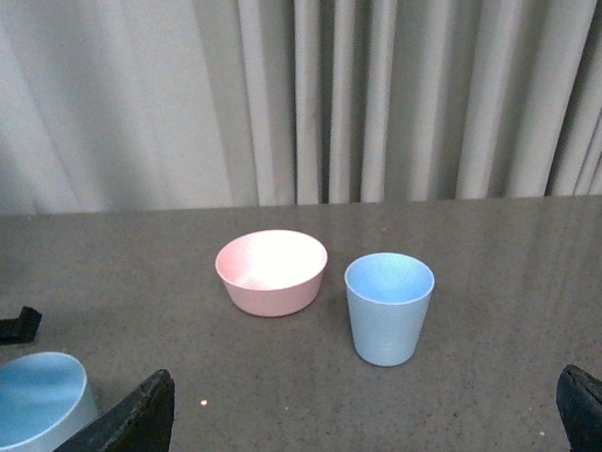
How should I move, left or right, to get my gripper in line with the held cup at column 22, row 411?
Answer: Hmm, left.
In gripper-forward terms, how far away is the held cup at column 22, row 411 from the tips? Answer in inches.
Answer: Still 6.4 inches.
